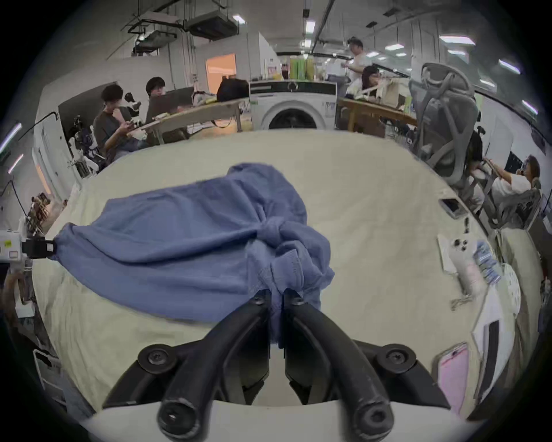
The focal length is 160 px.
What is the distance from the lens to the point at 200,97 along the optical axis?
3.071ft

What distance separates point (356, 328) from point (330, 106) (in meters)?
1.183

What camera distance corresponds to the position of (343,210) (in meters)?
0.289

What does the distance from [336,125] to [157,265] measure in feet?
4.072

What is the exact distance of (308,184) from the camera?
14.02 inches

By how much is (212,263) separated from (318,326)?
174 millimetres

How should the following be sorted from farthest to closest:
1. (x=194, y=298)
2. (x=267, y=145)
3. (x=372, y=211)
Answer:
(x=267, y=145) > (x=372, y=211) > (x=194, y=298)

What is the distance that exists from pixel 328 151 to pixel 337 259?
41.9 centimetres

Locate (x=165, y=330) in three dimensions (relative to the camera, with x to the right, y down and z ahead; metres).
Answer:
(-0.142, 0.141, 0.148)

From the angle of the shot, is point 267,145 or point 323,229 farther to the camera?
point 267,145

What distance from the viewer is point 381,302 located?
16.6cm

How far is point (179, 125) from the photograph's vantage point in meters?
1.012

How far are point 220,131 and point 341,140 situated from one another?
121.3cm

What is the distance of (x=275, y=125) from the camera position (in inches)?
41.27

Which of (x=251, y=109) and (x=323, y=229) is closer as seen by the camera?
(x=323, y=229)

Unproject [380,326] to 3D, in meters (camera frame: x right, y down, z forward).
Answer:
(0.127, 0.128, 0.146)

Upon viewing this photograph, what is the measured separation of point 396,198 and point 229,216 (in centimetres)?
36.3

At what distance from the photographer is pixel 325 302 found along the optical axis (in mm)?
179

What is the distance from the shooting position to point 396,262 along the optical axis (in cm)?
20.3

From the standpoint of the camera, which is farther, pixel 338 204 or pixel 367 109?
pixel 367 109

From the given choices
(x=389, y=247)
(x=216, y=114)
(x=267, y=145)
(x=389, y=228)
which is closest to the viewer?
(x=389, y=247)

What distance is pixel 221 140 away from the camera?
2.246 feet

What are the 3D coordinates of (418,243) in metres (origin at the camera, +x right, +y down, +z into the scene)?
(0.261, 0.040, 0.222)
